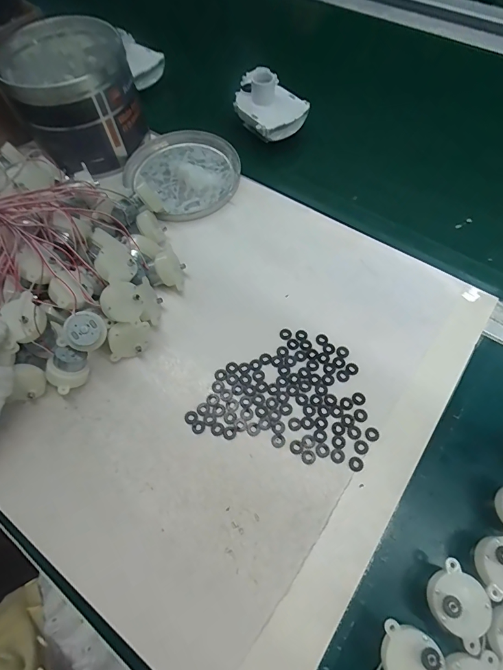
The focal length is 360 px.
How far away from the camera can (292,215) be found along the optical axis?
0.383m

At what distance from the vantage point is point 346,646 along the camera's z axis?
0.745ft

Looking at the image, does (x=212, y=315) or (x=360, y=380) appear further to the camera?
(x=212, y=315)

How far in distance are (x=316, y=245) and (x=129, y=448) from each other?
0.843ft

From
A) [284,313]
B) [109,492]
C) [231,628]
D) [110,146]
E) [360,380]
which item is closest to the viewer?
[231,628]

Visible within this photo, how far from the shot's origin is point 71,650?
31.6 cm

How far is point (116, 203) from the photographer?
0.336 metres

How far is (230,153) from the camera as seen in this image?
1.401ft

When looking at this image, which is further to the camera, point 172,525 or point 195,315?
point 195,315

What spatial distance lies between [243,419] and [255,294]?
4.66 inches

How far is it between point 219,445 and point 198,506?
4.6 centimetres

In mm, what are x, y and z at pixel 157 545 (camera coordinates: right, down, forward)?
(-65, 147, 253)

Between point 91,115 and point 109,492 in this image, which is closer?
point 109,492

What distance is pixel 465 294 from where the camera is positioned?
334 millimetres

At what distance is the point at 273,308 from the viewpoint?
0.336 m

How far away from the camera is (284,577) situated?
243 mm

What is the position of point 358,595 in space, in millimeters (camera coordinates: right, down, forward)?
(71, 171, 238)

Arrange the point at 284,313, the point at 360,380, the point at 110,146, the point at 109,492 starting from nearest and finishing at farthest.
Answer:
the point at 109,492 < the point at 360,380 < the point at 284,313 < the point at 110,146

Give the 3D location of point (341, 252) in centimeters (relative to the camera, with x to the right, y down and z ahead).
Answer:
(9.1, -8.4, 36.7)

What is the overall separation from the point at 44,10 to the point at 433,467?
601 mm

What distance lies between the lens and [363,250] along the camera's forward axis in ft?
1.206

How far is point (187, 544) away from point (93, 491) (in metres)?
0.080

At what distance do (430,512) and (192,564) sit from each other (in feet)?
0.561
